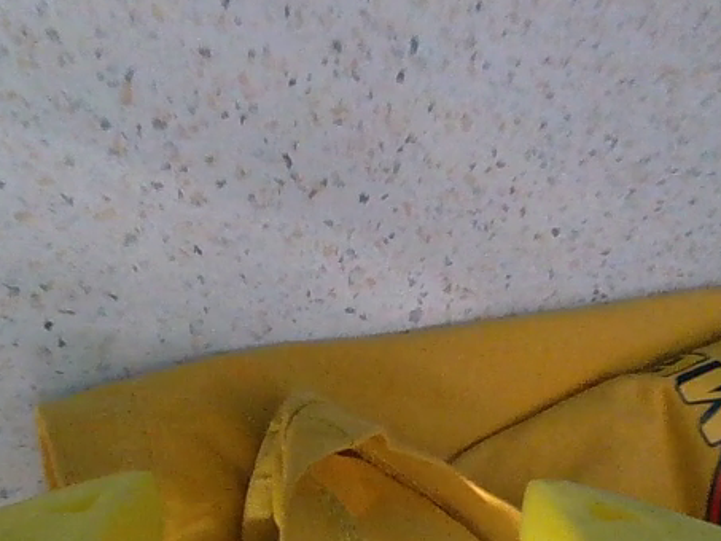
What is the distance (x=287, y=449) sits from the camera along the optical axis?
0.131 metres

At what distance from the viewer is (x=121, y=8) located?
156mm

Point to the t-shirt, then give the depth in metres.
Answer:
[347, 522], 0.133 metres

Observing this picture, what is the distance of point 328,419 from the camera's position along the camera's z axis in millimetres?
137

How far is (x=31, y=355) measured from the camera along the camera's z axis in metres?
0.144

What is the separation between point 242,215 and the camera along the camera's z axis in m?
0.168

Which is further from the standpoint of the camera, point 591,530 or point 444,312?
point 444,312

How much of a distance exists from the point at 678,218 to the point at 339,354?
153mm

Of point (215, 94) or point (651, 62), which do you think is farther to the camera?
point (651, 62)

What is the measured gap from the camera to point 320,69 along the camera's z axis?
0.180 metres

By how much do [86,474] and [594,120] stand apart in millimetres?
199

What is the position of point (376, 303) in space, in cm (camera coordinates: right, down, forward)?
(0.4, 1.0, 18.5)

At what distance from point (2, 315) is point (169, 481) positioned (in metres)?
0.056

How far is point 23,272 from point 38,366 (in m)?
0.023

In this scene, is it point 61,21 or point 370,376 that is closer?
point 61,21

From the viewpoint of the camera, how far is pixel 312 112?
179 millimetres

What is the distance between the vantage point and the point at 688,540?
7.1 centimetres

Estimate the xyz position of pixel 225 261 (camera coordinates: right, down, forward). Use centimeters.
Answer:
(-3.7, -0.2, 16.6)
